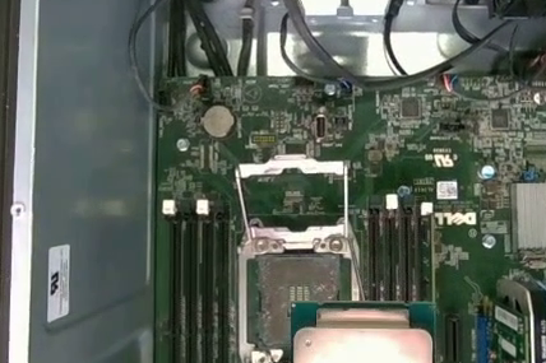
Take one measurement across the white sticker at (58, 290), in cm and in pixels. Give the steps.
True size ≈ 3.0 cm
Endpoints: (58, 246), (58, 319)
Apparent size = 319 - 246 = 73 px
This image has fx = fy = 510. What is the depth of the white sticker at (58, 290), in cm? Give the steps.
Distance from the camera = focal length × true size / apparent size = 510 × 3.0 / 73 = 21.0 cm
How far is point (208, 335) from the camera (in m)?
0.31
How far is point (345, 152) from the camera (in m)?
0.33
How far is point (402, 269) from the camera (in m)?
0.32
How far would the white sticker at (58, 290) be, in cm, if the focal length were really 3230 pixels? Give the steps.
Distance from the camera = focal length × true size / apparent size = 3230 × 3.0 / 73 = 132.7 cm
